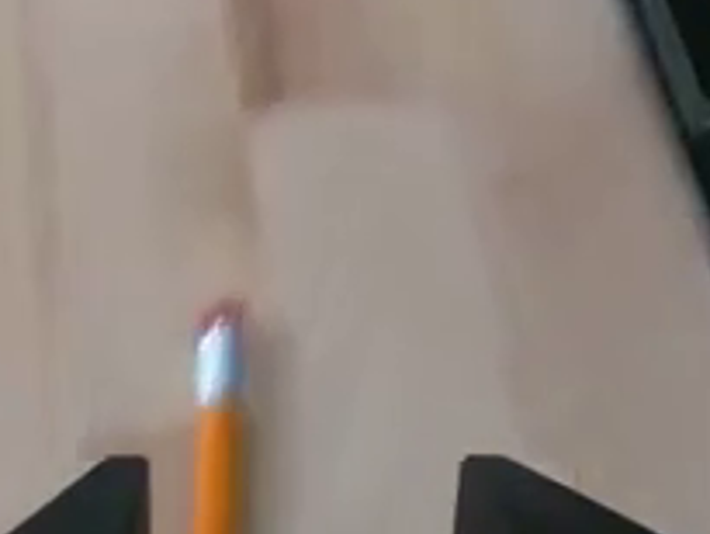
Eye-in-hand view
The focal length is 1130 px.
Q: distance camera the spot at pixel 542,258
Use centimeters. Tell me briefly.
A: Estimated at 23.2 cm.
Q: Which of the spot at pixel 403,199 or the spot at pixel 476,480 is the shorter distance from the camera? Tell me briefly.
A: It's the spot at pixel 476,480.
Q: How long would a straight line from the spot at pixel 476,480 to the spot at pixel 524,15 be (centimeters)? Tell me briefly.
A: I'd say 18.2 cm.
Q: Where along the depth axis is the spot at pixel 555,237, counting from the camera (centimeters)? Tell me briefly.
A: Approximately 23.6 cm.
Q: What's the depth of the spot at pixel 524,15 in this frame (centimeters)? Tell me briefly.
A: Depth: 26.7 cm.
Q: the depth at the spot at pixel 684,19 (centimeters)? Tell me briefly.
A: 24.7 cm from the camera.
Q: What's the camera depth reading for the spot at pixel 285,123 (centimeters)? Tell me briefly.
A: Estimated at 23.6 cm.
